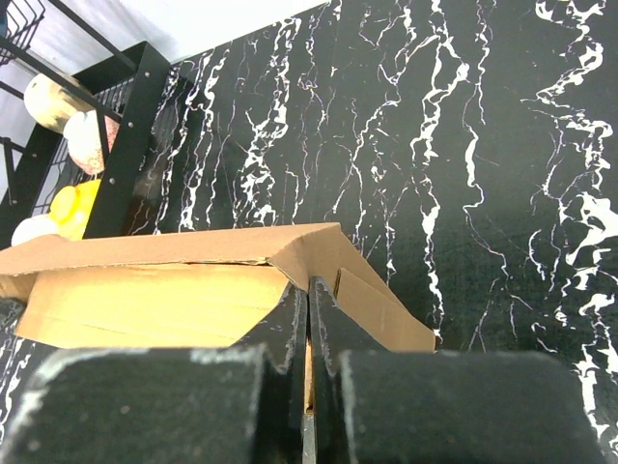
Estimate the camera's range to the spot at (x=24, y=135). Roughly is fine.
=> 69 cm
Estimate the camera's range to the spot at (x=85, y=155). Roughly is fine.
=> 59 cm
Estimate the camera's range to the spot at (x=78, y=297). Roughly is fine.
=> 27 cm
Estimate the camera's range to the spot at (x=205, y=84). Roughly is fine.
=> 60 cm
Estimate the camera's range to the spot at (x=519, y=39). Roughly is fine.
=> 36 cm
